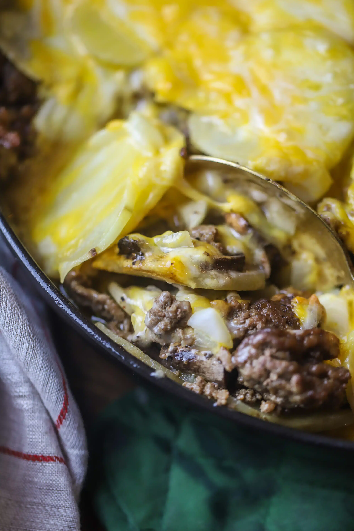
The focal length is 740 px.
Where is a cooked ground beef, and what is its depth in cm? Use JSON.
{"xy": [292, 367], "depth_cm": 21.0}
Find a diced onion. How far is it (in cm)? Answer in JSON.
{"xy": [211, 326], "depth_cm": 22.1}
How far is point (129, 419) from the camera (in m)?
0.266
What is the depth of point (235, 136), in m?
0.264
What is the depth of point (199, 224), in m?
0.251
